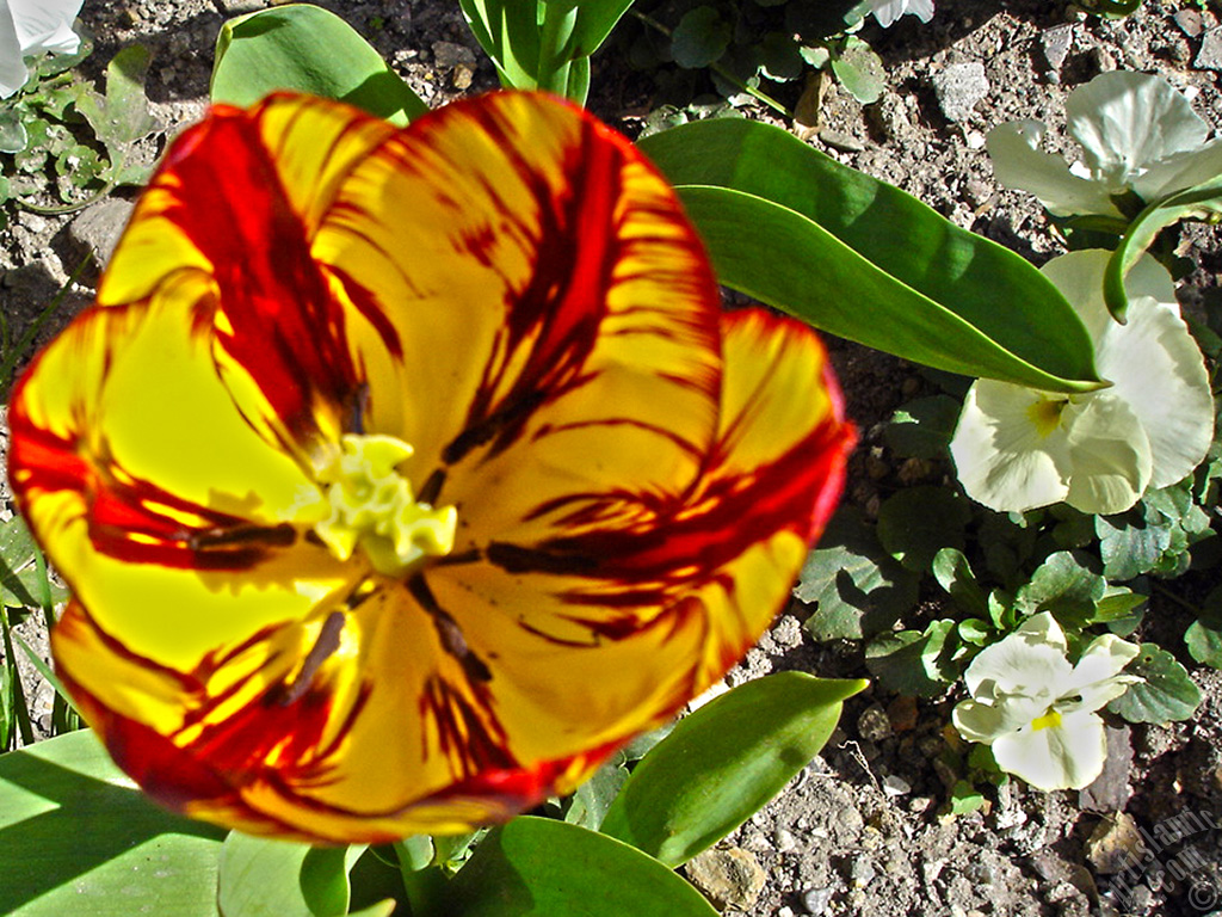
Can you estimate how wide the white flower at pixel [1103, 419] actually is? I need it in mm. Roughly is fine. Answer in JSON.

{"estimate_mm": 48}

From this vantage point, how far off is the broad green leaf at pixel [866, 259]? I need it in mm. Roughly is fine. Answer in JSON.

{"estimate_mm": 285}

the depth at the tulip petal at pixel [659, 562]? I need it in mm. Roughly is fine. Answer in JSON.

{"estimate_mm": 248}

